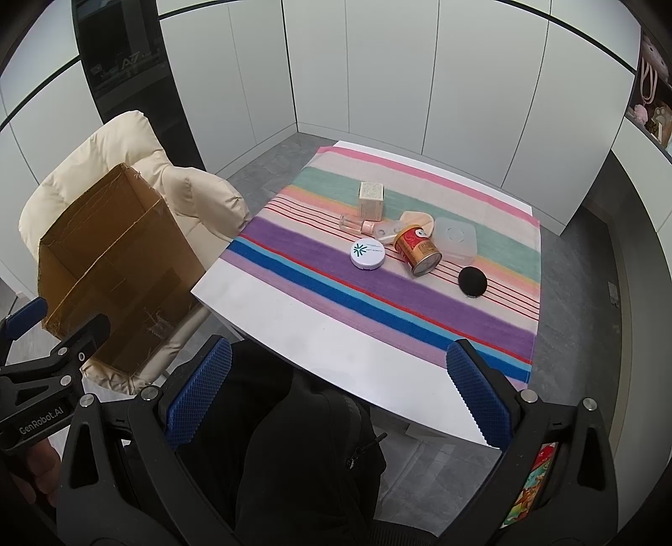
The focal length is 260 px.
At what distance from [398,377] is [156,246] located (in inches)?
15.18

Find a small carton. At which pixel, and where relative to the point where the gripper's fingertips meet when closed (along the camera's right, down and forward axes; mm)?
[371,201], offset (60, -147, 310)

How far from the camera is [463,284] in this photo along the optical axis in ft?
1.259

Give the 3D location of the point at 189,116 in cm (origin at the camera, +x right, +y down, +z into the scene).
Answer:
(-71.5, -71.8, 95.5)

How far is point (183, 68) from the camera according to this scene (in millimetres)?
762

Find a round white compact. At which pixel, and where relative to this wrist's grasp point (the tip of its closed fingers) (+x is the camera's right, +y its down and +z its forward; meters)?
[368, 253], offset (0.049, -0.054, 0.283)

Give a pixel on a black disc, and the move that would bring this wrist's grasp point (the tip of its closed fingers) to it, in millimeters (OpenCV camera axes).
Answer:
[472,282], offset (220, -8, 252)

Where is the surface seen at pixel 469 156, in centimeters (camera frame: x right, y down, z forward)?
(67.6, -55.0, 111.1)

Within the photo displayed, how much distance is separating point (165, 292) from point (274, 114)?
4.750ft

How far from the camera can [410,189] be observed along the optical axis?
52.8 cm

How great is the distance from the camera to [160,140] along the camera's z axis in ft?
2.931

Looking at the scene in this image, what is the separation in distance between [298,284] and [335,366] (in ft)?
0.465

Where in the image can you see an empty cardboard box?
(108, 260)

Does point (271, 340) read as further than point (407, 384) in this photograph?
Yes

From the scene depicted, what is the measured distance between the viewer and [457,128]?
1039 mm

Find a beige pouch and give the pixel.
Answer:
[416,220]

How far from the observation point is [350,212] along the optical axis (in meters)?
0.492

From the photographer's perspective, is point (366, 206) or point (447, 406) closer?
point (447, 406)

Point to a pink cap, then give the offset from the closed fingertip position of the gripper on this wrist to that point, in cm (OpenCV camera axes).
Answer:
(368, 227), offset (5.4, -10.1, 31.4)

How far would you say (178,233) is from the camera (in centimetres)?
33.7

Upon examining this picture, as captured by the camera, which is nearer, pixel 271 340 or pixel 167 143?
pixel 271 340

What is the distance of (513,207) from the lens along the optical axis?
0.494 m

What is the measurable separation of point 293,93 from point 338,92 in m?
0.360
